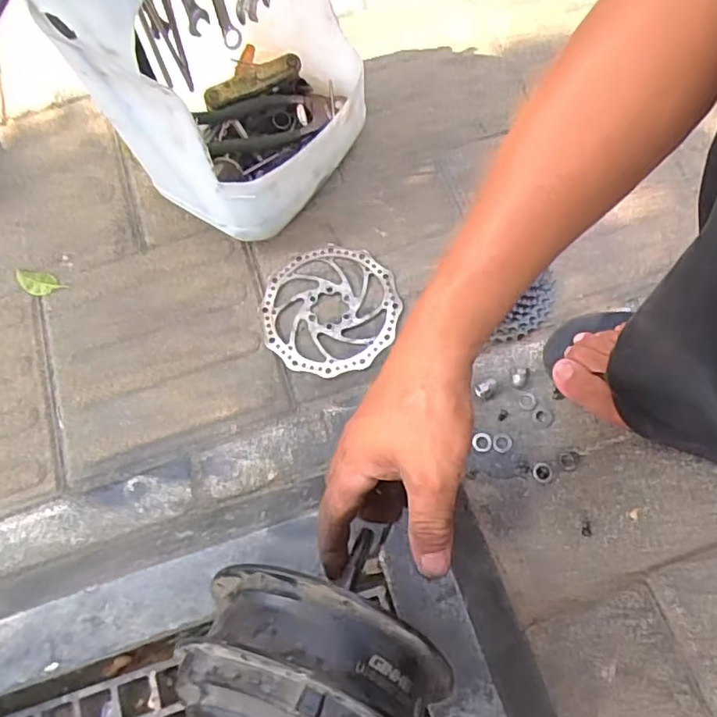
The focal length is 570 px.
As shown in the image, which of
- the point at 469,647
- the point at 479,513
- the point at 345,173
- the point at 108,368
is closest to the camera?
the point at 469,647

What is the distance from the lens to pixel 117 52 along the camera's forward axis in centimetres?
38.6

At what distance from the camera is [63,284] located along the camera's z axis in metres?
0.646

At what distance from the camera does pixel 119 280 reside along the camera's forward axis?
64.2 centimetres

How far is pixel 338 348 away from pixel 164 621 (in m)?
0.301

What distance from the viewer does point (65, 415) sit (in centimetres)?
59.7

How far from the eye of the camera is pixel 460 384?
1.063 feet

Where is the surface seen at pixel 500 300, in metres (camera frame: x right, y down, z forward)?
(0.079, -0.033, 0.320)

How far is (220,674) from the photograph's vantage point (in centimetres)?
28.1

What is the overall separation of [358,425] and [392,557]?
20.4cm

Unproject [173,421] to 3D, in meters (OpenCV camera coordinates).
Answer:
(-0.191, 0.065, 0.590)

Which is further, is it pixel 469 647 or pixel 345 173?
pixel 345 173

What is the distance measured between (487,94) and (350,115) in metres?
0.214

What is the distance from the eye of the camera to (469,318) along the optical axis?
0.317 meters

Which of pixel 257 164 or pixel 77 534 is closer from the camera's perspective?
pixel 77 534

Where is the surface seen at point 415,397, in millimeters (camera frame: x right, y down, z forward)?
(32, 22, 322)

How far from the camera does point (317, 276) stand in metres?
0.633

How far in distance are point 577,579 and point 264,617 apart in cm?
35.0

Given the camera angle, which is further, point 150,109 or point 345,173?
point 345,173

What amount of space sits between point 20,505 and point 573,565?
542 mm

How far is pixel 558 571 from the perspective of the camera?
1.753 feet

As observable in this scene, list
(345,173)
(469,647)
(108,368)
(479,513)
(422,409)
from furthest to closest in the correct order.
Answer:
1. (345,173)
2. (108,368)
3. (479,513)
4. (469,647)
5. (422,409)

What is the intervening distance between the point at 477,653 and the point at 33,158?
730 mm
